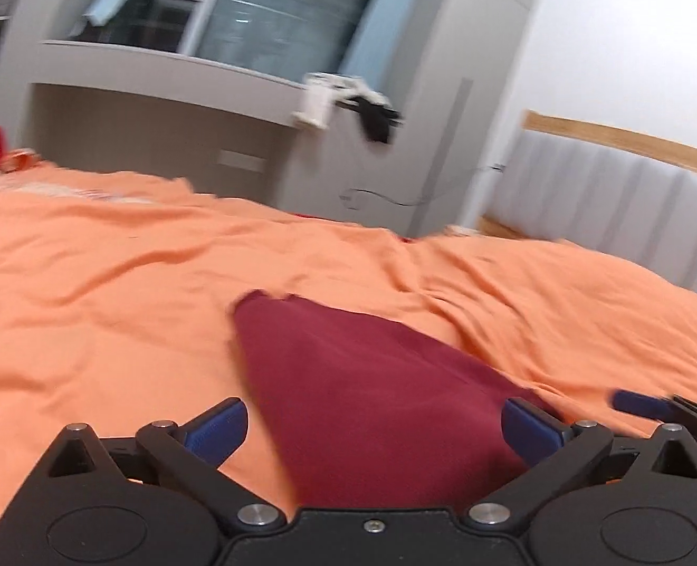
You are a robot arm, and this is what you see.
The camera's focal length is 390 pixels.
- Tell me how far into the scene the orange bedsheet at (106,280) sits, measured from the camera. A rough figure will do. Spell it out.
- Thirty-four centimetres.
- What depth does the camera see the point at (310,237) at? A rough figure will do. Spell it out.
- Sixty-five centimetres.
- Which of the point at (678,365) and the point at (356,50) is the camera farther from?
- The point at (356,50).
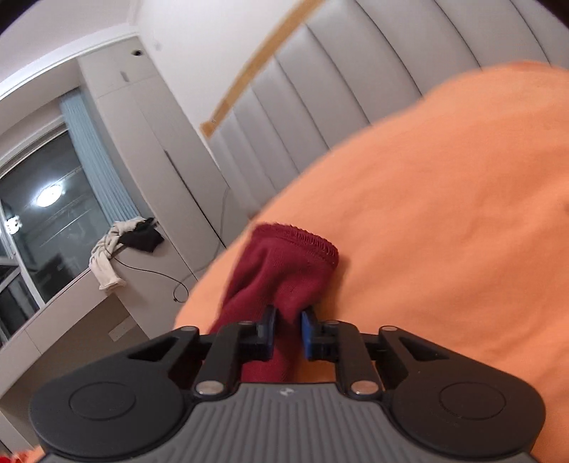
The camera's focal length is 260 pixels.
- Tell me how far into the scene the padded grey headboard at (320,106) sits, measured from the camera. A rough figure will do. Spell it out.
- Sixty centimetres.
- What depth does the camera see the point at (331,84) at? A rough figure will do. Spell it out.
- Fifty-four centimetres.
- Which of the point at (215,168) and the point at (150,326) is the camera farther from?
- The point at (215,168).
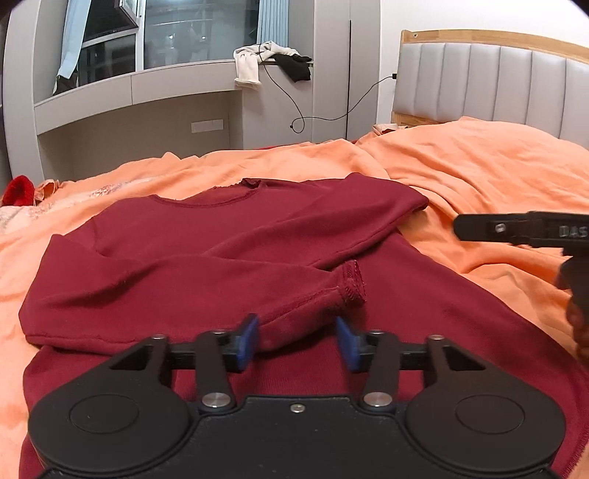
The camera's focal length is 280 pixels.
- Tell me how far into the scene the point at (406,212) sits, measured from the camera. A rough figure will do. Spell it out.
- Thirty-one centimetres.
- What depth does the camera see the point at (264,279) at? A rough figure will do. Spell it out.
- Twenty-two centimetres.
- Which of the orange bedsheet at (479,177) and the point at (210,31) is the camera farther from?
- The point at (210,31).
